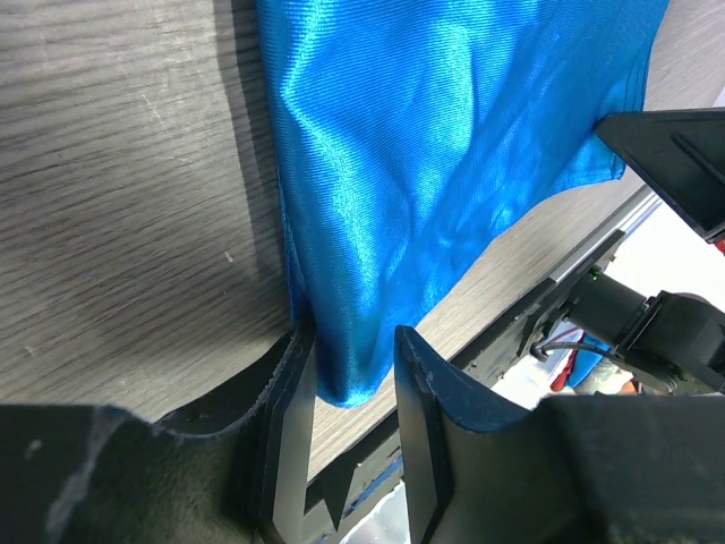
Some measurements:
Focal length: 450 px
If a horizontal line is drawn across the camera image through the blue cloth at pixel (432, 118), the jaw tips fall below it.
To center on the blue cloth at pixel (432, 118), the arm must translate right.
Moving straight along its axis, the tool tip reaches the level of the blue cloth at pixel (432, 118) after 40 millimetres.
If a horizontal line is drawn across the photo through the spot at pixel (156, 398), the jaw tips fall above it.
